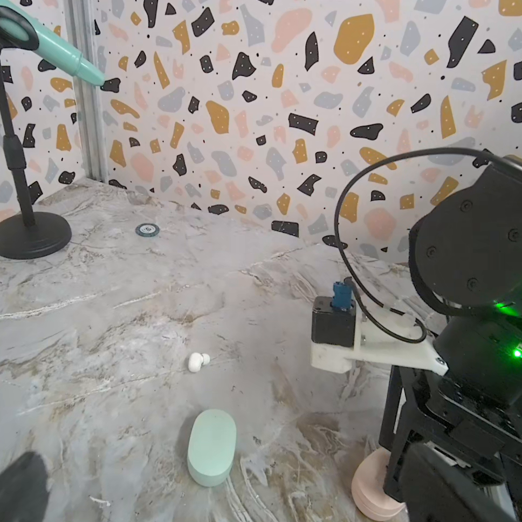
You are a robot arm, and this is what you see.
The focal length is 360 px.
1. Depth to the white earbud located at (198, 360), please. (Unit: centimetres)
It's 40.5 cm away.
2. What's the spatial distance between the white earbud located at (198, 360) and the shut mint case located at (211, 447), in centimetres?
10.3 cm
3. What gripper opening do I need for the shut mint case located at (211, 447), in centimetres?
About 4.1 cm, judging by the image.
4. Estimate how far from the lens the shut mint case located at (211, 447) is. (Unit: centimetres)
It's roughly 31.5 cm from the lens.
